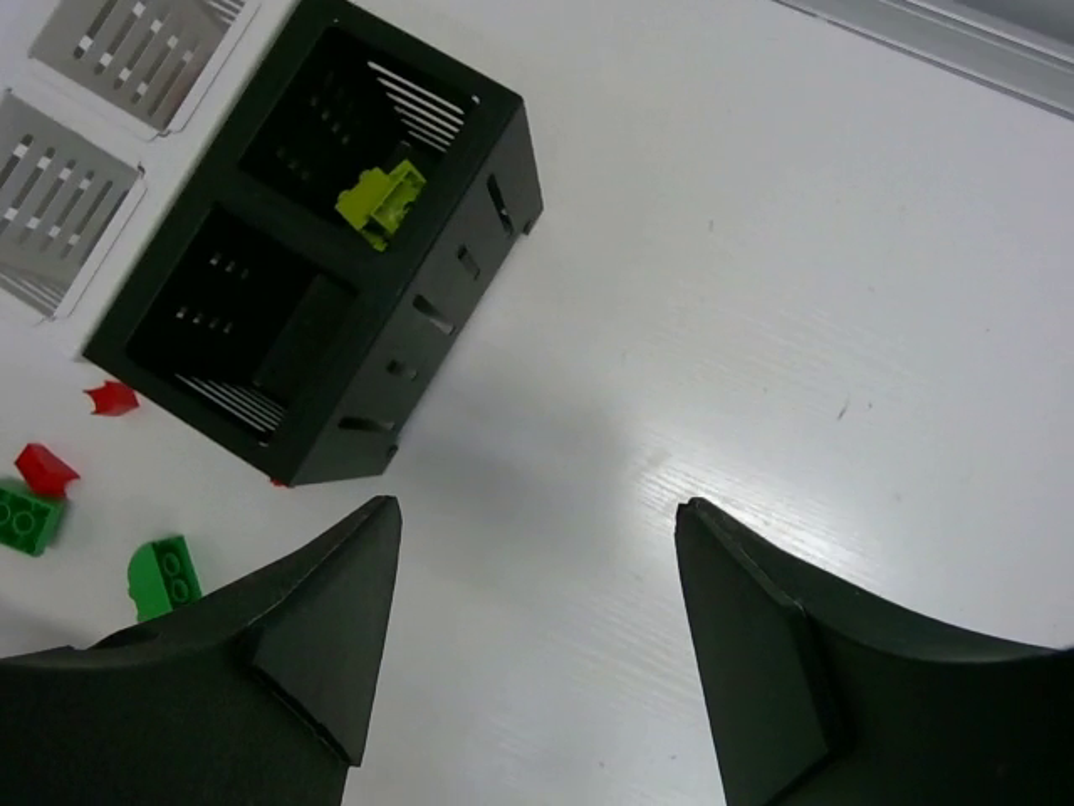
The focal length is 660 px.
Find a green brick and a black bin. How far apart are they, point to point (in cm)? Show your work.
Green brick: at (31, 519), depth ≈ 39.1 cm
Black bin: at (292, 336), depth ≈ 38.4 cm
Gap across the image ≈ 19.4 cm
Depth gap = 39.1 − 38.4 = 0.7 cm
Distance = √(gap across the image² + depth gap²) = √(19.4² + 0.7²) = 19.4 cm
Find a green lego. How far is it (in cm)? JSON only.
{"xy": [161, 578], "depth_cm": 37.0}
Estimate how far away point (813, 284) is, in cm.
39.0
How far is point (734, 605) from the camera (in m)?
0.104
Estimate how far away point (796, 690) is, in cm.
7.9
